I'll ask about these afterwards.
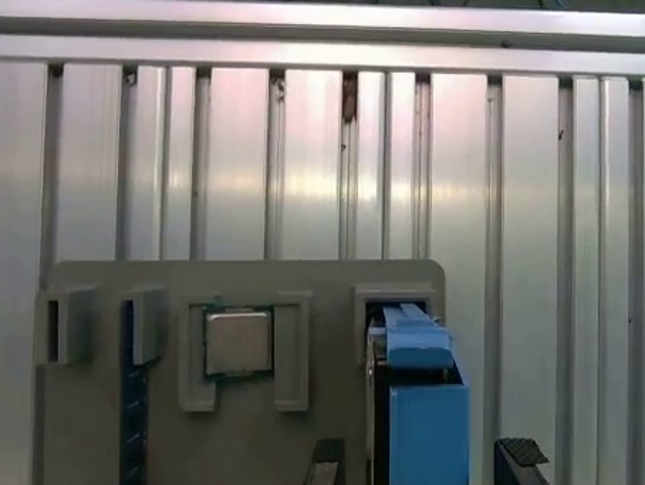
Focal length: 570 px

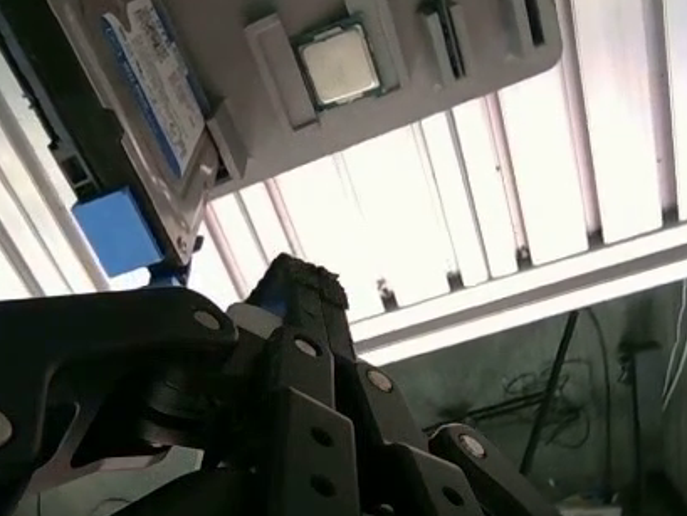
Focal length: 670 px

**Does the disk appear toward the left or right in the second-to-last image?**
right

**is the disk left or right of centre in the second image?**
left

